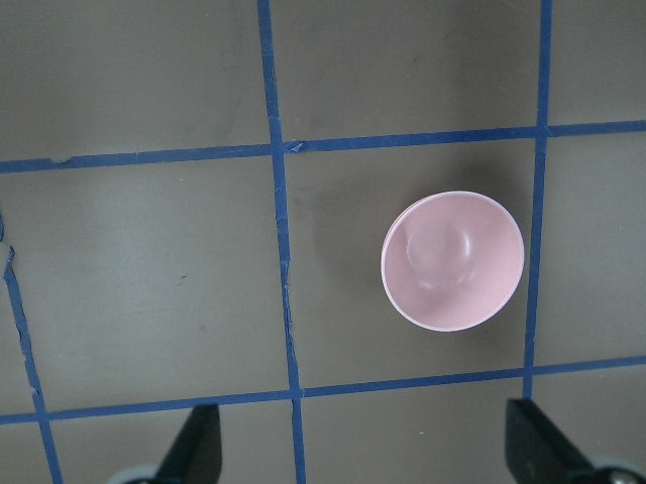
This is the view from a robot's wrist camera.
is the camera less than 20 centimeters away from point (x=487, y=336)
No
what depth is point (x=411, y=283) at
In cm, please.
42.5 centimeters
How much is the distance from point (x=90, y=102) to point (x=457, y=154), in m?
0.313 meters
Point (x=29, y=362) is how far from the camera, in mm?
433 millimeters
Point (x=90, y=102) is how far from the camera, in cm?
38.2 centimeters
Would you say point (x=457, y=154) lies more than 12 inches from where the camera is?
Yes
